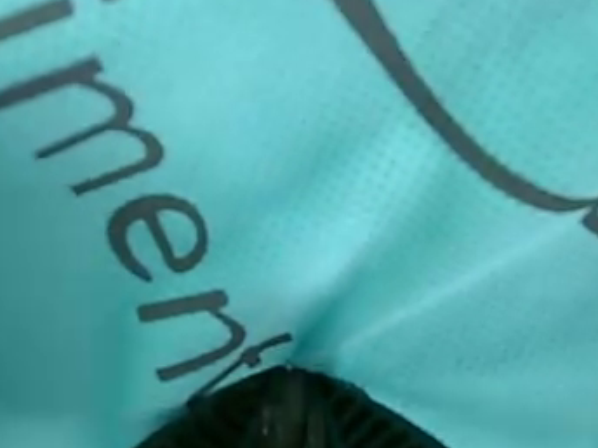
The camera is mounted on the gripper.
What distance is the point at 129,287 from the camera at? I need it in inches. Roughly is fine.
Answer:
The distance between the lens and the point at 129,287 is 4 inches.
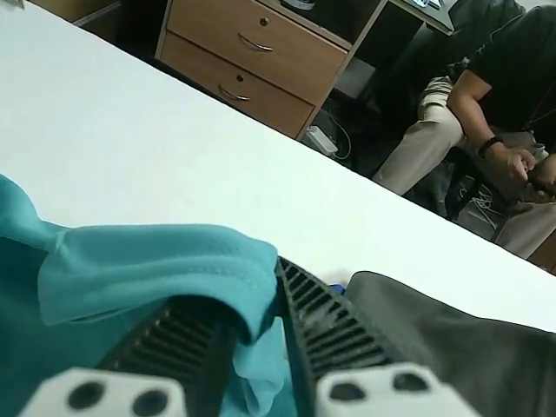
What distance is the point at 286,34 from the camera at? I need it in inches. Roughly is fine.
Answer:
The distance between the lens and the point at 286,34 is 41 inches.
